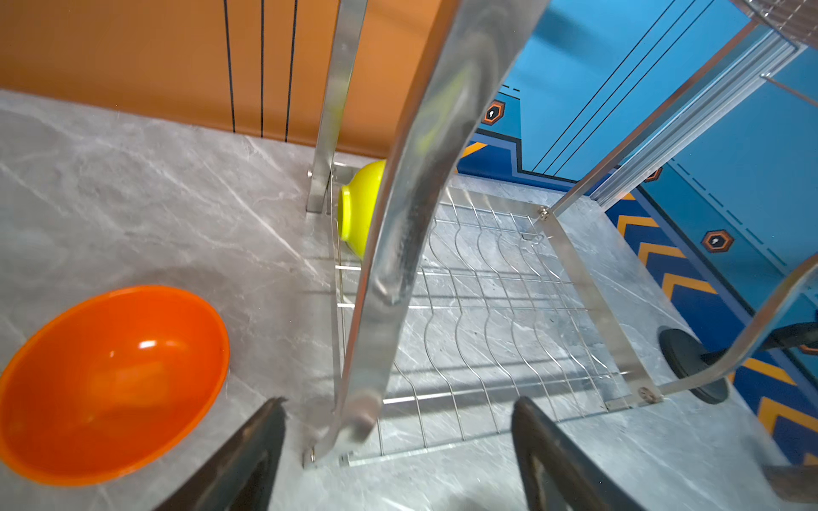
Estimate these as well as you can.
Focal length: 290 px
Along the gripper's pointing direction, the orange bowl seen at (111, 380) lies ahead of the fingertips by 7.6 cm.
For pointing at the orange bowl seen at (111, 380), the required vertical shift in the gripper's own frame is down.
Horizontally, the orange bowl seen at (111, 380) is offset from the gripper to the left.
